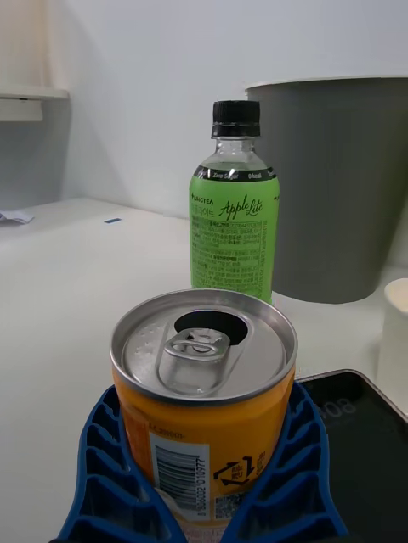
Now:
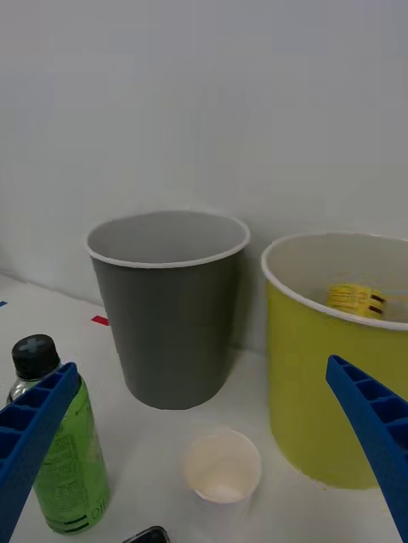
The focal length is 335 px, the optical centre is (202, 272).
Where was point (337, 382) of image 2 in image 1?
out of view
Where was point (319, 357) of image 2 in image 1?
out of view
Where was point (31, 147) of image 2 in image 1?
[160, 54]
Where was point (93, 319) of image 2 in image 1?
hidden
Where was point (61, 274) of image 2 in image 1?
[171, 197]
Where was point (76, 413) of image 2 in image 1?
[274, 198]
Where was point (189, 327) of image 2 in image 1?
[364, 179]
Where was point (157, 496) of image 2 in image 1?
[320, 366]
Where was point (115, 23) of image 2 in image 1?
out of view
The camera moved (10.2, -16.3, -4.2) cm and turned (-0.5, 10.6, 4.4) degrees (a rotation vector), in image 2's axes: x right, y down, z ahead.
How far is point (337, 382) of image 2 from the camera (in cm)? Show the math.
In image 1: out of view, so can't triangulate
Estimated depth ≈ 13.3 cm
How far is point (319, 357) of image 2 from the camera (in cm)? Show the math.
In image 1: out of view, so can't triangulate
Estimated depth ≈ 28.4 cm
